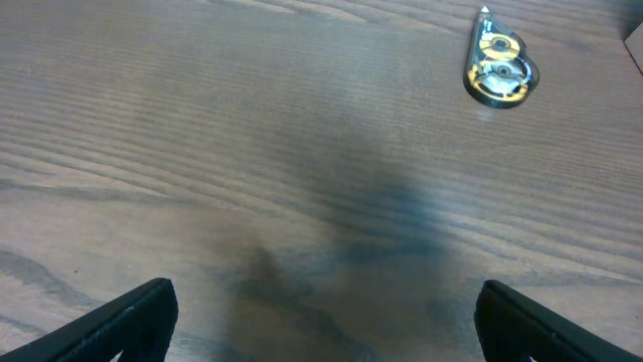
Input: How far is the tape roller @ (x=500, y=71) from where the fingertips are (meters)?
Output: around 0.210 meters
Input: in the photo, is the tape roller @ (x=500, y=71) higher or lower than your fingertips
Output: higher
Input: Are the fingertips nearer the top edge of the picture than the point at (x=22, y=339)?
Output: yes
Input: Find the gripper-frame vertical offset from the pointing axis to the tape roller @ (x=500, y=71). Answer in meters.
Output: up 0.042 meters
